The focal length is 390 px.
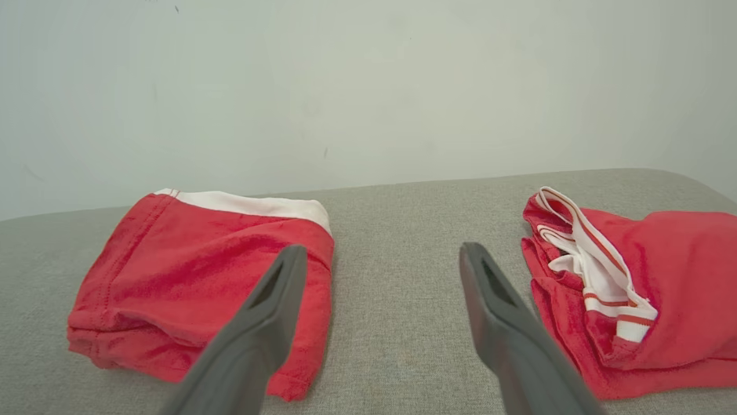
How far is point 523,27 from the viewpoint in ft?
1.81

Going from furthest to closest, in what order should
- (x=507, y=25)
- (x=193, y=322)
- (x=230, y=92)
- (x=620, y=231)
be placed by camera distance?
(x=230, y=92) > (x=507, y=25) > (x=620, y=231) > (x=193, y=322)

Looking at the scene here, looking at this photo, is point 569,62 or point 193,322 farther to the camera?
point 569,62

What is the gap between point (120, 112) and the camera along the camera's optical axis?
668 millimetres

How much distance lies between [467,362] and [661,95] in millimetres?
591

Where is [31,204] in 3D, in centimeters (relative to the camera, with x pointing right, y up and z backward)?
(-65.3, 0.6, -76.7)

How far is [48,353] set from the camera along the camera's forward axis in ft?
0.91

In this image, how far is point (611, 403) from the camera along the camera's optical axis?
193mm

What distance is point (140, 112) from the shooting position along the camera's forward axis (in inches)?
26.20

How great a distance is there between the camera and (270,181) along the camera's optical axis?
698 mm

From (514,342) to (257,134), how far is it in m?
0.64

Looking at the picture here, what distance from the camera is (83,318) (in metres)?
0.23

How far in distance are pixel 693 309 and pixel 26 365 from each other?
0.44 metres

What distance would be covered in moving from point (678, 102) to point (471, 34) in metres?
0.35

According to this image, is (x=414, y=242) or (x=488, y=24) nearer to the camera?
(x=414, y=242)

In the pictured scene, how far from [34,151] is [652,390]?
0.94 meters

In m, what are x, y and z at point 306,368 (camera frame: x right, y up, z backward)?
(-0.035, -0.091, -0.219)

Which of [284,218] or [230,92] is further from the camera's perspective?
[230,92]

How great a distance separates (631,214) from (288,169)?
1.705 ft

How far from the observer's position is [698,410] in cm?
18.3

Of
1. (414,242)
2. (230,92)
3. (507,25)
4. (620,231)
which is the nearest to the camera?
(620,231)

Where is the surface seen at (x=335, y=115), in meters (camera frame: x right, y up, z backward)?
(-0.053, 0.149, -0.634)

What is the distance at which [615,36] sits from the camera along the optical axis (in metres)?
0.54
